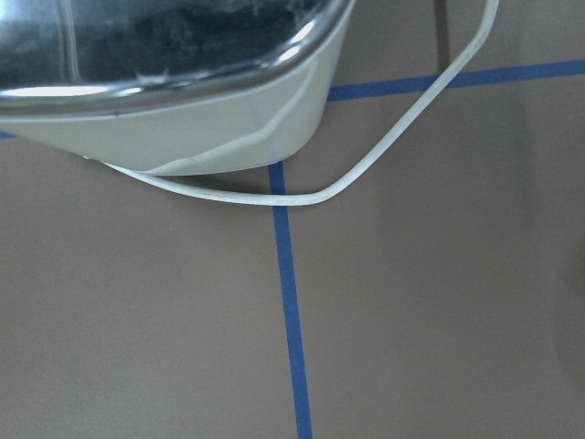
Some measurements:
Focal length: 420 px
**Question:** Please verify whether the lens is less than 20 cm from the spot at pixel (x=523, y=212). Answer yes or no.
**Answer:** no

**Question:** Please verify whether the lens is less than 30 cm from the spot at pixel (x=9, y=77). Answer yes or no.
**Answer:** yes

**Question:** Please verify whether the lens is less than 17 cm from the spot at pixel (x=61, y=383). Answer yes or no.
**Answer:** no

**Question:** Please verify whether the lens is less than 13 cm from the spot at pixel (x=271, y=349). Answer yes or no.
**Answer:** no

**Question:** Please verify whether the lens is less than 20 cm from the spot at pixel (x=192, y=225). Answer yes or no.
**Answer:** no

